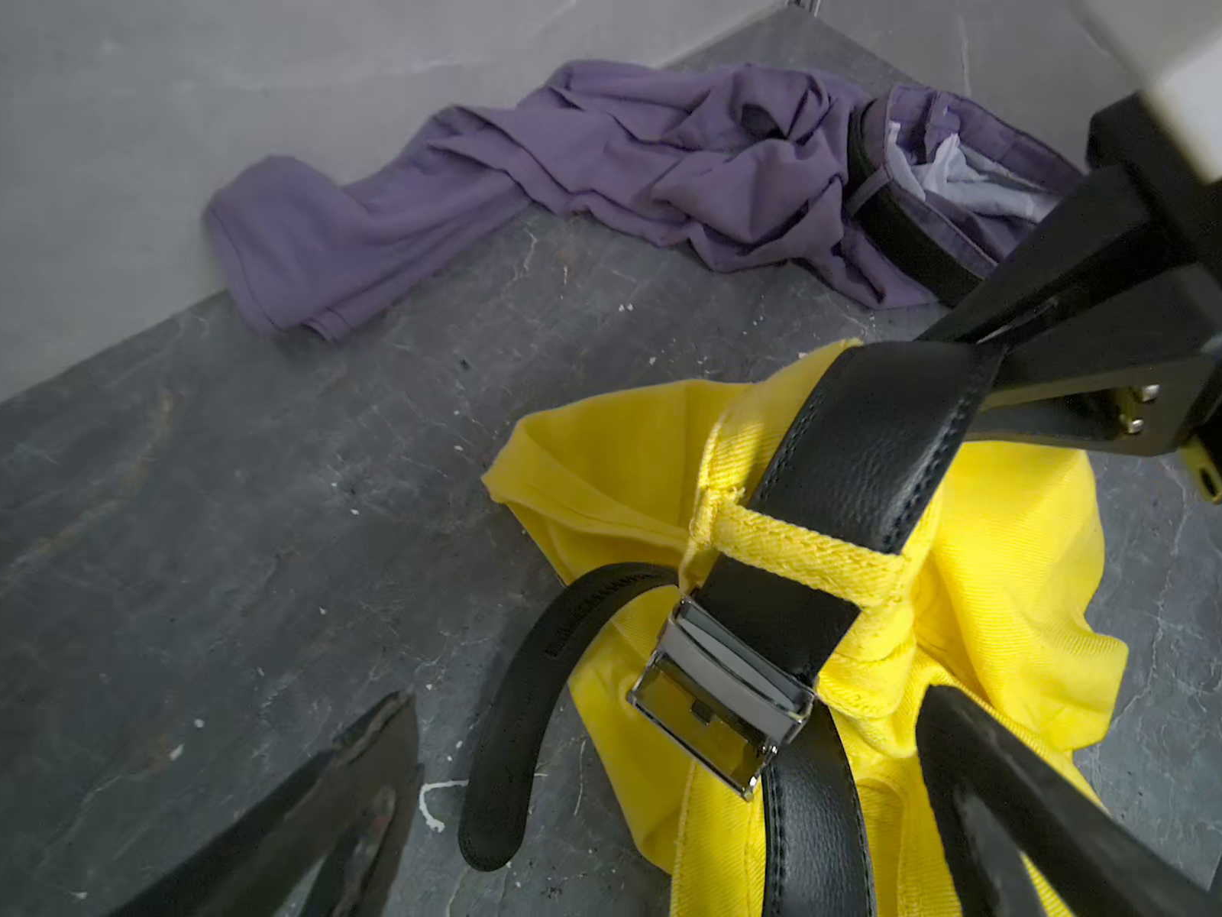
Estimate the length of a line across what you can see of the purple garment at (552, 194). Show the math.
Physical span ≈ 47.5 cm
Opposite edges: (206, 214), (845, 178)
Apparent span = √((845 − 206)² + (214 − 178)²) = 640 px
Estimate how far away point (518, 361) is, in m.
0.387
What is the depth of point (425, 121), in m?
0.440
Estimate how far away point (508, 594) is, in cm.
31.5
